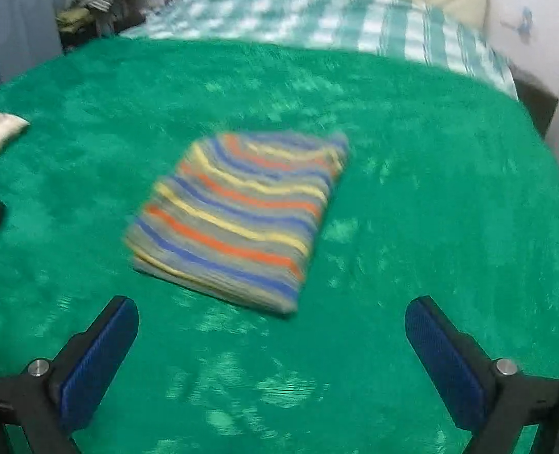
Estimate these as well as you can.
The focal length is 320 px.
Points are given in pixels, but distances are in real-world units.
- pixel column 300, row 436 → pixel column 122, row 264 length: 23.6cm.
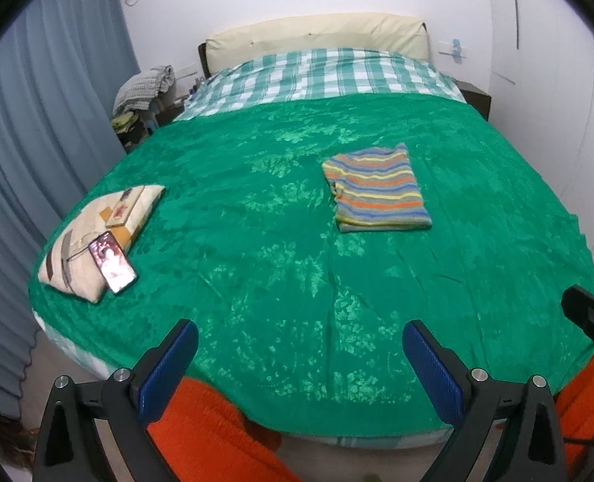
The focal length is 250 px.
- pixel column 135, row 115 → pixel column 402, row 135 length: 208.8cm.
